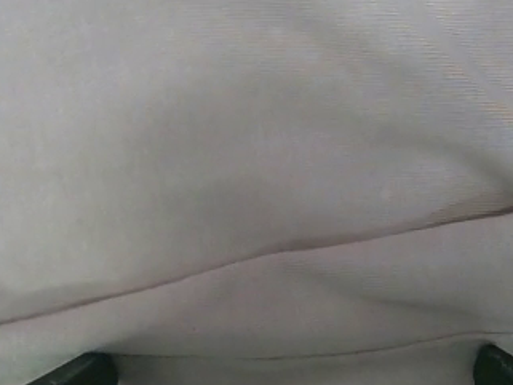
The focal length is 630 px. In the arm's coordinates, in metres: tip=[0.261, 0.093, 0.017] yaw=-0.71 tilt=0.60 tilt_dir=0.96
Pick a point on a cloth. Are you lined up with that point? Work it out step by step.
Cloth: pixel (282, 150)
Going straight down, the gripper lands at: (291, 358)
Offset right in the picture ≈ -0.001 m
Offset up in the picture ≈ 0.049 m
Picture right, in the arm's axes = (cos(yaw), sin(yaw)) = (cos(-0.71), sin(-0.71)) = (0.758, -0.652)
Picture up, in the arm's axes = (-sin(yaw), cos(yaw)) = (0.652, 0.758)
Move = offset right × picture right + offset up × picture up = -0.001 × (0.758, -0.652) + 0.049 × (0.652, 0.758) = (0.031, 0.038) m
New position = tip + move = (0.261, 0.093) + (0.031, 0.038) = (0.292, 0.131) m
Distance to move = √(0.031² + 0.038²) = 0.049 m
Lined up (within 0.02 m)? 0.049 ≥ 0.02, so no
